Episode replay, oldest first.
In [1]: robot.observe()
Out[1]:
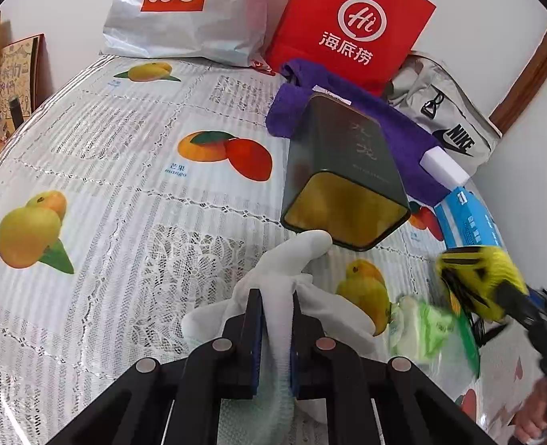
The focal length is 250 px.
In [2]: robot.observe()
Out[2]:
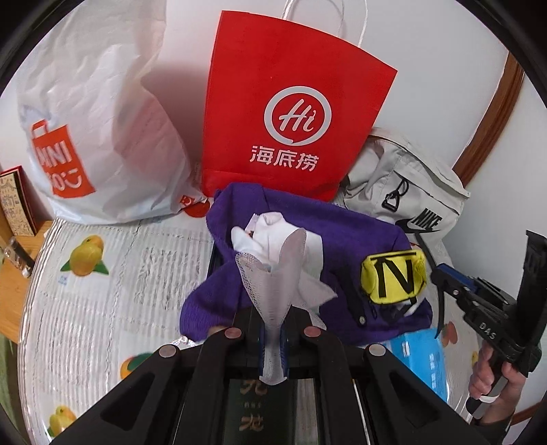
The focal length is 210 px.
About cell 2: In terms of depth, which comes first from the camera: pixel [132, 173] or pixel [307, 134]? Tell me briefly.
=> Pixel [132, 173].
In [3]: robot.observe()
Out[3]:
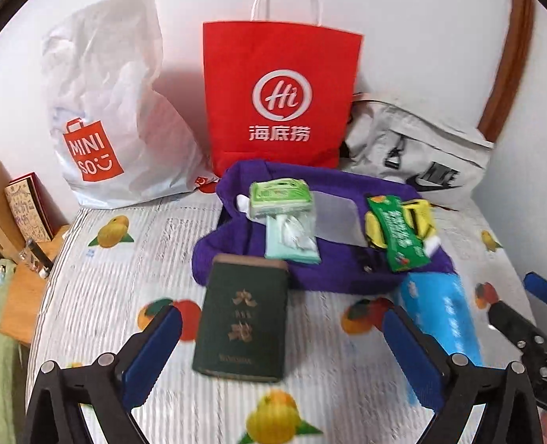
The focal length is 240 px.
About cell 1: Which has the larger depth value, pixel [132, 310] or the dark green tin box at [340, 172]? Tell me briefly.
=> The dark green tin box at [340, 172] is the more distant one.
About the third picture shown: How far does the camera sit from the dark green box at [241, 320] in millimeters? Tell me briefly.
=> It's about 197 mm away.
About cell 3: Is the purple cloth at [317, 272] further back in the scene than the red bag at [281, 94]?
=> No.
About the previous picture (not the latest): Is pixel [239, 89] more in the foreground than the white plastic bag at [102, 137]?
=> No.
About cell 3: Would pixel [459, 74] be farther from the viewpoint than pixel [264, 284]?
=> Yes.
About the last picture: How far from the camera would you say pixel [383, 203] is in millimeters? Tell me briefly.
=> Estimated at 331 mm.
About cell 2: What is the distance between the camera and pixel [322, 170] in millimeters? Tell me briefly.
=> 300 mm from the camera.
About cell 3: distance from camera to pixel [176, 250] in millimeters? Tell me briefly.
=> 316 mm from the camera.
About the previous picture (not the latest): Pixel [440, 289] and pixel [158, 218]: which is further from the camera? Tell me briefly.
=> That would be pixel [158, 218].
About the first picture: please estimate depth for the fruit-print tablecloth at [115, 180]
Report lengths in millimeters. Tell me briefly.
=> Approximately 148 mm.
